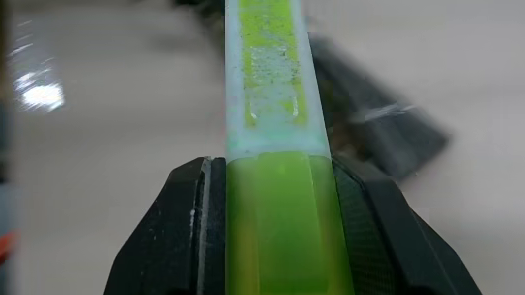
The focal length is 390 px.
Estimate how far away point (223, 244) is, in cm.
6.8
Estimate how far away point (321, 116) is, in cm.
9.8
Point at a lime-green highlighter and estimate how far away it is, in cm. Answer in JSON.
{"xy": [289, 278], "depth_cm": 7.1}
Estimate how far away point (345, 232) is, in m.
0.078
